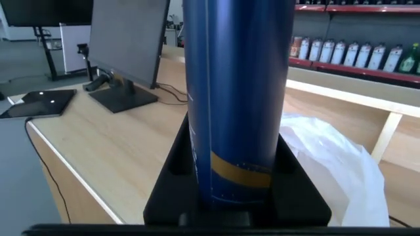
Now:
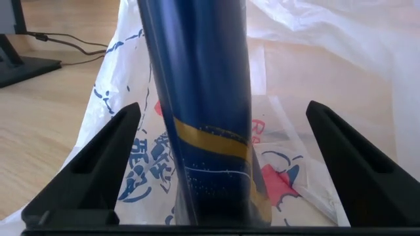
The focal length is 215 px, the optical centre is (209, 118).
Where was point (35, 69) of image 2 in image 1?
[143, 101]
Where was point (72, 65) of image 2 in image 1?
[167, 104]
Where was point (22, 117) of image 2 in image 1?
[144, 141]
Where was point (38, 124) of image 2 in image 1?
[154, 150]
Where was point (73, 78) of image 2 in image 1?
[167, 115]
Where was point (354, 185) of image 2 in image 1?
on the gripper
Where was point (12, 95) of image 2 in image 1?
[133, 120]
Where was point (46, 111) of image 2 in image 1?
[156, 141]
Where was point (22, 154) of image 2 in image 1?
[151, 170]
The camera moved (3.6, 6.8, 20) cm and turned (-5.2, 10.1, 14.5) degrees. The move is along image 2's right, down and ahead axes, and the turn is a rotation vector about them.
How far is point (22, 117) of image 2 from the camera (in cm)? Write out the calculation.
In image 1: (144, 141)
Lens distortion: small
Corrected for the turn = (144, 141) rotated by (5.2, -10.1, -14.5) degrees = (107, 144)
Parallax in x = 107 - 22 = 85 px
Pixels from centre = 107 - 209 = -102 px
Depth = (focal length * move right - pixels from centre * move ahead) / parallax = (215 * 3.6 - (-102) * 20) / 85 = (774 - (-2040)) / 85 = 2814 / 85 = 33.1 cm
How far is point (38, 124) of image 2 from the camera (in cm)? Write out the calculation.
In image 1: (154, 150)
Lens distortion: small
Corrected for the turn = (154, 150) rotated by (5.2, -10.1, -14.5) degrees = (121, 150)
Parallax in x = 121 - 38 = 83 px
Pixels from centre = 121 - 209 = -88 px
Depth = (focal length * move right - pixels from centre * move ahead) / parallax = (215 * 3.6 - (-88) * 20) / 83 = (774 - (-1760)) / 83 = 2534 / 83 = 30.5 cm
